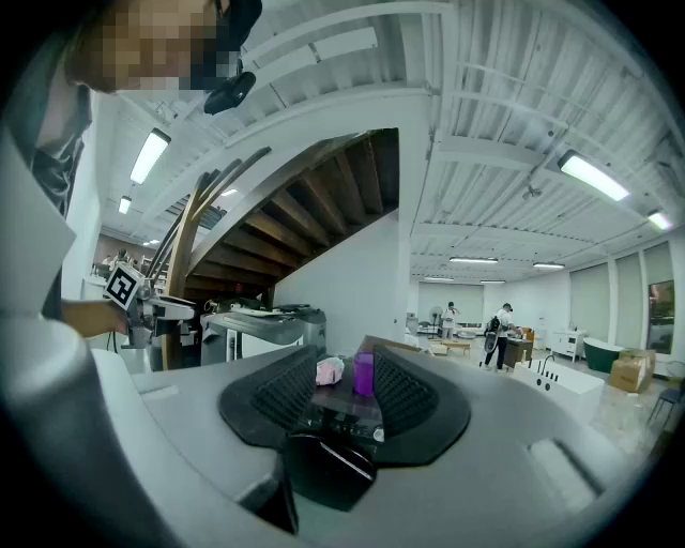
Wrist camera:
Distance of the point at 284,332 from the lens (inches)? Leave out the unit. 38.2
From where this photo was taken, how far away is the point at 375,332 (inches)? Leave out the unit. 73.9
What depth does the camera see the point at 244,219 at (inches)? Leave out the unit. 42.6
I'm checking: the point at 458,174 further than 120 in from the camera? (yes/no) No.
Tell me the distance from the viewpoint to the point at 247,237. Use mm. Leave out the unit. 1388
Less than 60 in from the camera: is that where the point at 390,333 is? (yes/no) No.
